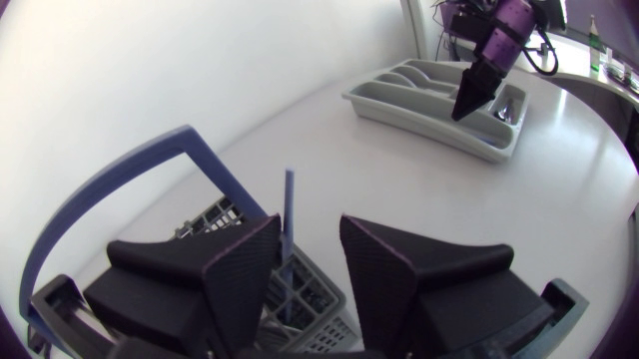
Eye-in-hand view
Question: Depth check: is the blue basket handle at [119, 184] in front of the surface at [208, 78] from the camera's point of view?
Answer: yes

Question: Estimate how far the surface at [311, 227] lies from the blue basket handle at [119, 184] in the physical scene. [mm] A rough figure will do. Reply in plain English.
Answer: They're about 243 millimeters apart.

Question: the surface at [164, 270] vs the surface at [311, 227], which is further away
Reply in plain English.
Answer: My answer is the surface at [311, 227].

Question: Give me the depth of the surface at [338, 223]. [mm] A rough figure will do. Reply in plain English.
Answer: 279 millimeters, roughly.

